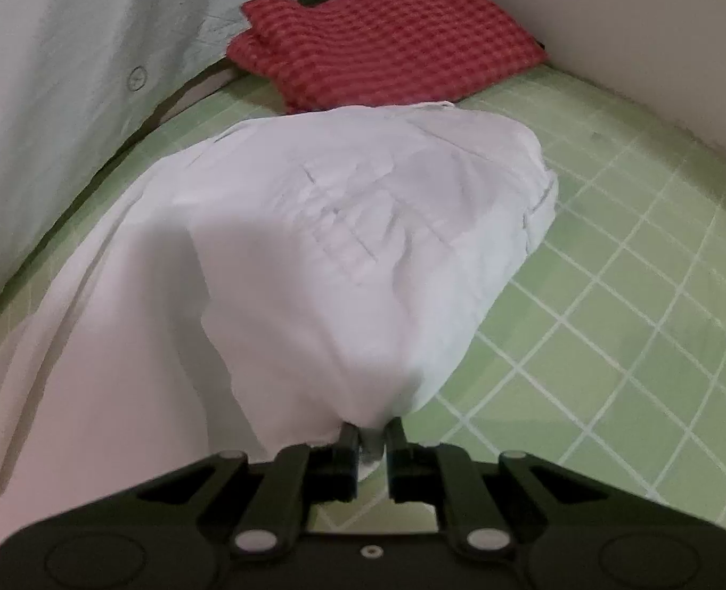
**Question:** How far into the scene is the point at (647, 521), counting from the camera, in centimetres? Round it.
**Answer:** ~5 centimetres

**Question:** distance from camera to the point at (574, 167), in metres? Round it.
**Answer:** ~0.25 metres

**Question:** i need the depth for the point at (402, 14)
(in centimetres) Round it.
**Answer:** ~32 centimetres

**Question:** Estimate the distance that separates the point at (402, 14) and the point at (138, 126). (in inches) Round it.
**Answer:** ~12 inches

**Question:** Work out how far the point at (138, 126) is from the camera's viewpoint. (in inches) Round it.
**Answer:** ~14 inches

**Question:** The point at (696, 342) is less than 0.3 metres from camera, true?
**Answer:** yep

